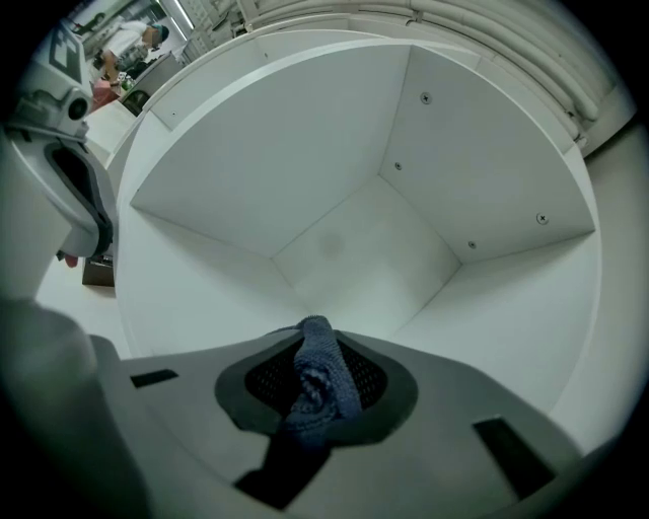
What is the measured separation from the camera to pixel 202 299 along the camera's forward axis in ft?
0.303

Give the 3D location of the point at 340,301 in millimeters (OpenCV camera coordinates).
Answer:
(28, 80, 269)

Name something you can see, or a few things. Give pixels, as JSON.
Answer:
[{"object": "dark blue knitted cloth", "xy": [316, 380]}]

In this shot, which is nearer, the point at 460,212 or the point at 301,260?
the point at 460,212

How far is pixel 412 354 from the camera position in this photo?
63mm

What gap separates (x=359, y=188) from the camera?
294mm

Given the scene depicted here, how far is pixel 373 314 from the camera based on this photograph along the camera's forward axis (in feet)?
0.840

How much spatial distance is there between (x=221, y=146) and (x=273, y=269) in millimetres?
213

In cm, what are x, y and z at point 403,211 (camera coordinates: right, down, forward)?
(15.5, -9.1, 27.7)

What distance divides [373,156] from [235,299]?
0.284m

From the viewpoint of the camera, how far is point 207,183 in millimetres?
97

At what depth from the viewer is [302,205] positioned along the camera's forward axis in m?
0.219

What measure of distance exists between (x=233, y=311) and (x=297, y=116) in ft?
0.568

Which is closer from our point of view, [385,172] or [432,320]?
[432,320]

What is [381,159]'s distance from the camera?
25.2 centimetres

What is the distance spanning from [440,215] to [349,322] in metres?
0.250

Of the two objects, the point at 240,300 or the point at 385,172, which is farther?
the point at 385,172

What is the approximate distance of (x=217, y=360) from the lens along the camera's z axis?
51 mm
